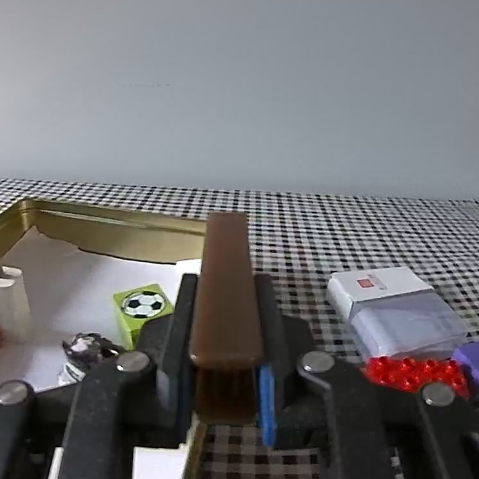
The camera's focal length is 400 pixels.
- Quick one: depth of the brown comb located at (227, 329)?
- About 8.9 centimetres.
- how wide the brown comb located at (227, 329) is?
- About 1.6 centimetres.
